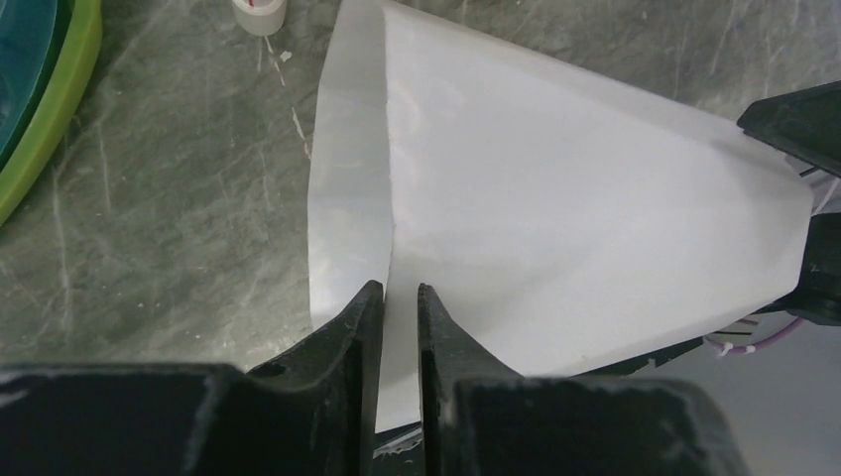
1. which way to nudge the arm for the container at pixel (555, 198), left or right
right
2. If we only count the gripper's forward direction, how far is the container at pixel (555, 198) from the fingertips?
4.4 cm
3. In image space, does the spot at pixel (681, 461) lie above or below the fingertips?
below
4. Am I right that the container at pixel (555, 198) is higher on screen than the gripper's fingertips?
yes
